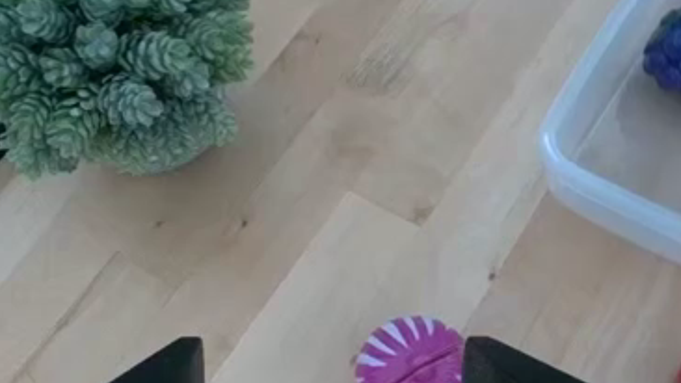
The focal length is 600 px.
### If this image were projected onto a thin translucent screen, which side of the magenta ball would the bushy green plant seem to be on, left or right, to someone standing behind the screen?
Right.

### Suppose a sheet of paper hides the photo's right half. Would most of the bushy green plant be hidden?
No.

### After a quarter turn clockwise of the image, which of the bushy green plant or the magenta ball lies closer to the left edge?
The magenta ball.

